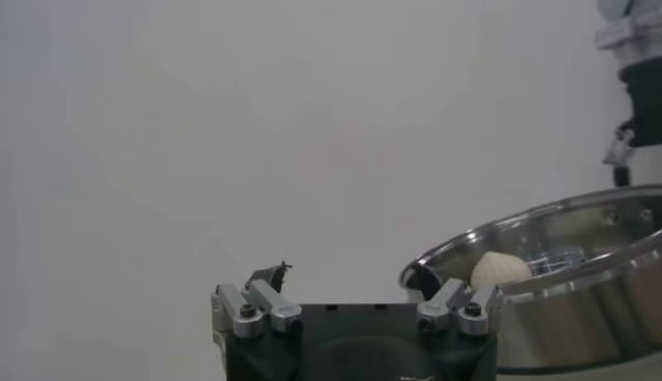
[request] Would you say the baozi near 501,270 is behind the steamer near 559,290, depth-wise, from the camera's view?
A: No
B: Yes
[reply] B: Yes
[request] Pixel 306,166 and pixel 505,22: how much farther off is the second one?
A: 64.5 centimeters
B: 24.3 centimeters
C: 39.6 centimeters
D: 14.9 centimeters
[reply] D: 14.9 centimeters
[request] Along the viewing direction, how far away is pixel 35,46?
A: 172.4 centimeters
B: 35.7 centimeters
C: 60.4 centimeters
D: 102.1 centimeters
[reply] C: 60.4 centimeters
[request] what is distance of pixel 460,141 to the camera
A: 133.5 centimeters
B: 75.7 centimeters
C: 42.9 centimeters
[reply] B: 75.7 centimeters
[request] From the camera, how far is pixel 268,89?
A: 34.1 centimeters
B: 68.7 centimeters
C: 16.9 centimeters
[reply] B: 68.7 centimeters
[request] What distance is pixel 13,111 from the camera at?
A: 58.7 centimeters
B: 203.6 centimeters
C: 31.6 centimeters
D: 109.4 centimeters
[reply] A: 58.7 centimeters
